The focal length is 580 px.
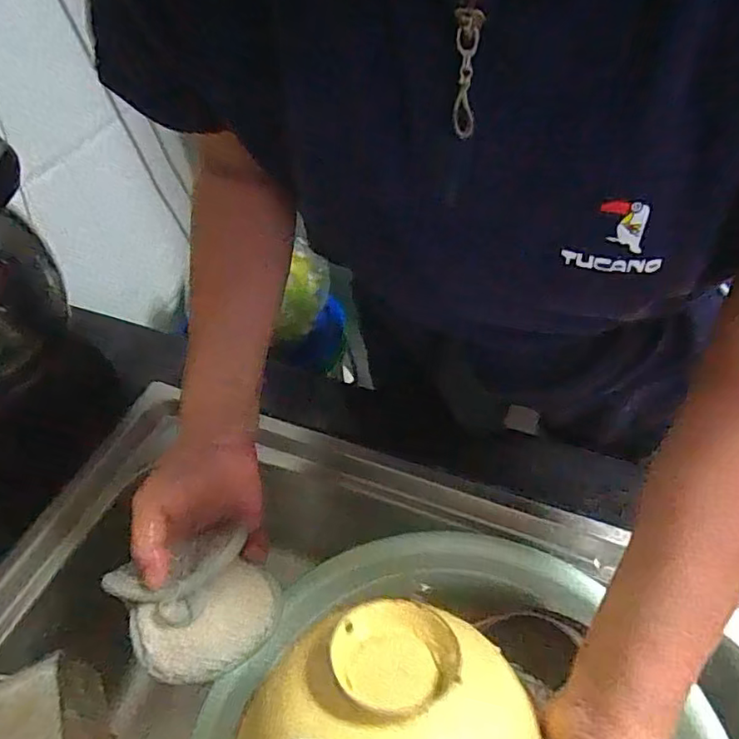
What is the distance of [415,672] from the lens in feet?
0.98

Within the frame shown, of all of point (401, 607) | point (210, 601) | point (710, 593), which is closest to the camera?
point (710, 593)

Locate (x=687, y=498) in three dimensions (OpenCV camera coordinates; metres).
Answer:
(0.159, 0.064, 0.287)

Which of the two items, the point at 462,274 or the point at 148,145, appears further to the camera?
the point at 148,145

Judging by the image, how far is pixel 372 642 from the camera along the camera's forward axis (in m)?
0.31

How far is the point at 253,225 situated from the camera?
405mm

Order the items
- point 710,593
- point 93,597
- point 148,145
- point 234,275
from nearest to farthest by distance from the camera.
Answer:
point 710,593
point 234,275
point 93,597
point 148,145

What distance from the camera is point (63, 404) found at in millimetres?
545

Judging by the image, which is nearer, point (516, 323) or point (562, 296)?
point (562, 296)

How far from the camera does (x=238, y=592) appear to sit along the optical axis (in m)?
0.38

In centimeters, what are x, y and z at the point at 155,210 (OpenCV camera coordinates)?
(-33.5, -24.8, 89.9)

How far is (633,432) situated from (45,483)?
0.57m

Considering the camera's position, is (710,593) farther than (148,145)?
No

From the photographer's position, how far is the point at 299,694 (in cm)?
30.2

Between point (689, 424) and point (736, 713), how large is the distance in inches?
9.69

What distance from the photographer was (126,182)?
33.05 inches

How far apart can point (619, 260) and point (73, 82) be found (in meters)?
0.75

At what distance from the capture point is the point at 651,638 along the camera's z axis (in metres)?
0.28

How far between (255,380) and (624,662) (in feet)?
0.95

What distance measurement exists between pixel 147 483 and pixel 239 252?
17.2 centimetres

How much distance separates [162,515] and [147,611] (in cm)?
5.9

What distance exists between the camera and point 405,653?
0.31m

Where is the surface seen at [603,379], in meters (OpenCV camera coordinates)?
(0.186, 0.008, 0.457)
